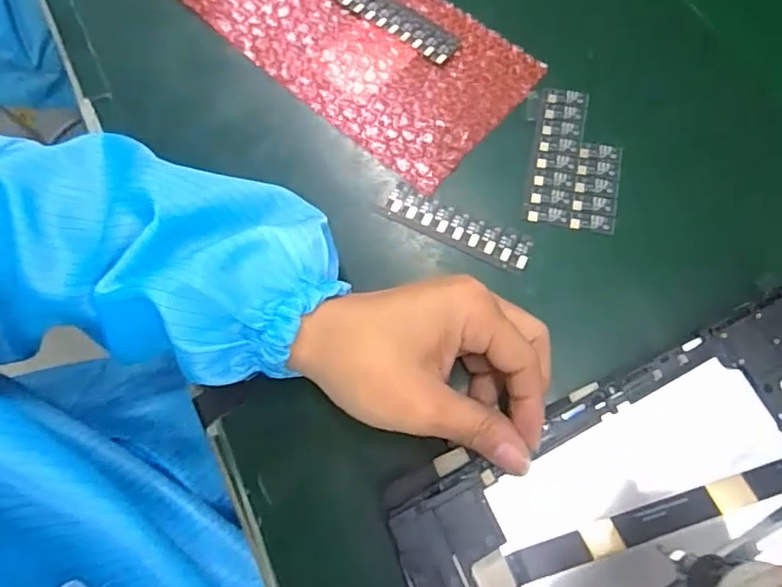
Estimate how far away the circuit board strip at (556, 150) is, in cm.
34.2
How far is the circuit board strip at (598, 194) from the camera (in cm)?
33.4
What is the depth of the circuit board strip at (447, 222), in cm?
32.5
